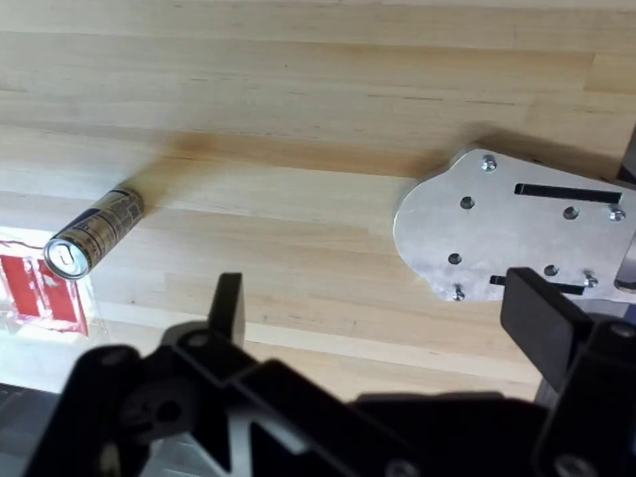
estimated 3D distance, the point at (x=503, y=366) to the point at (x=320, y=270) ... 10 in
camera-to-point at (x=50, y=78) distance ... 21 in
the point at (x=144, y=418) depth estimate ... 4 in
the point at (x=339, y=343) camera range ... 26 in
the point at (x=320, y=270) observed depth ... 24 in
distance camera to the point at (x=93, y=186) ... 24 in
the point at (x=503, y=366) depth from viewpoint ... 25 in
